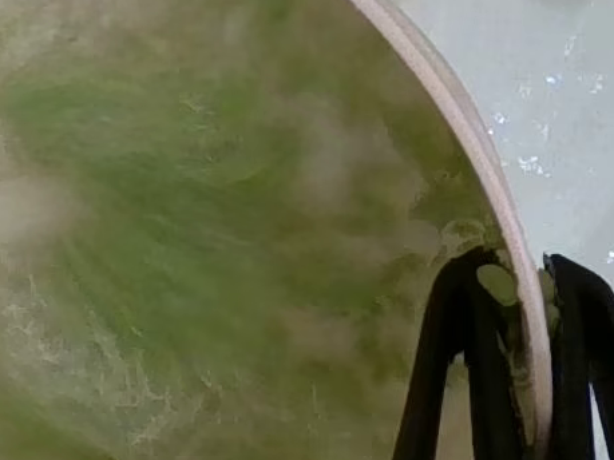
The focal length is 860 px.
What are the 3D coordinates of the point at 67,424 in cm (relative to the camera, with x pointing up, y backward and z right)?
(-3.9, -17.8, -4.7)

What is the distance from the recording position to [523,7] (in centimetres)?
29.6

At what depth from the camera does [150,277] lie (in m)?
0.167

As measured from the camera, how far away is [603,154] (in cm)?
30.6

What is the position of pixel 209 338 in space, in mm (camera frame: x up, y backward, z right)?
(-21, -165, -18)

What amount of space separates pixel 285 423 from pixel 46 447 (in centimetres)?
5.2

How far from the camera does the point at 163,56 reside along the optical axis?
0.156m

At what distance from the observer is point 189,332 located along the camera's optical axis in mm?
166

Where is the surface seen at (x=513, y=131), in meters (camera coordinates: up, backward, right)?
(0.036, -0.313, 0.076)

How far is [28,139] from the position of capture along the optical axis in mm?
169

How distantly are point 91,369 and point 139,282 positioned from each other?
0.069ft

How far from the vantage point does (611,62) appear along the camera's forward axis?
296 millimetres

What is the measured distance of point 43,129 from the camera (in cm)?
16.8

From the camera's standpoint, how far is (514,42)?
301 millimetres
